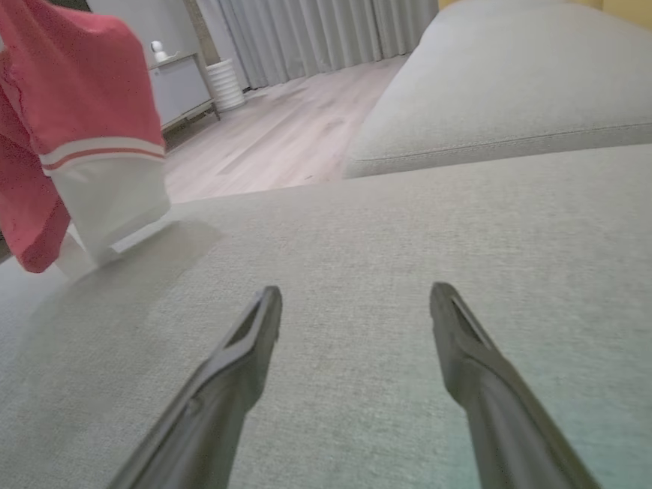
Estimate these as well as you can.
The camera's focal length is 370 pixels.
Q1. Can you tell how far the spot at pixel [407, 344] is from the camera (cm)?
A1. About 17.0 cm from the camera.

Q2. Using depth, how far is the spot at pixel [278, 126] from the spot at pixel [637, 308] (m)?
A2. About 2.305 m.

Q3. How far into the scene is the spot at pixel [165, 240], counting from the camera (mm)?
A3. The depth is 368 mm.

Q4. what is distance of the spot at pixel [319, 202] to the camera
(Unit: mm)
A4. It's roughly 341 mm from the lens.

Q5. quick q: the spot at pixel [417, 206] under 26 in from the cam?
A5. Yes.

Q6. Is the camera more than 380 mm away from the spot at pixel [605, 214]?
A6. No.

